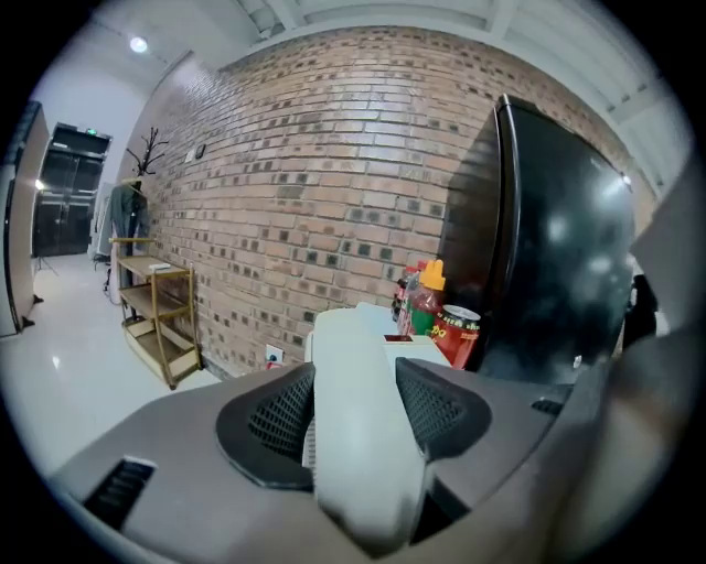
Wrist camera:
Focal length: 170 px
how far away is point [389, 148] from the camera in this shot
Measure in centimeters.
Around 51.1 cm.
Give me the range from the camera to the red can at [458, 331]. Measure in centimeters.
I'd say 18.6 cm.
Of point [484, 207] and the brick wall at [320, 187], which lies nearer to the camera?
Looks like point [484, 207].
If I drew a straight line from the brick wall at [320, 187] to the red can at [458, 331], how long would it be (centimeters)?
Estimated: 62.6 cm.
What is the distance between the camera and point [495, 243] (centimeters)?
18.7 cm or so.
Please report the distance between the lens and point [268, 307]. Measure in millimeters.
The camera is 680 mm from point [268, 307].
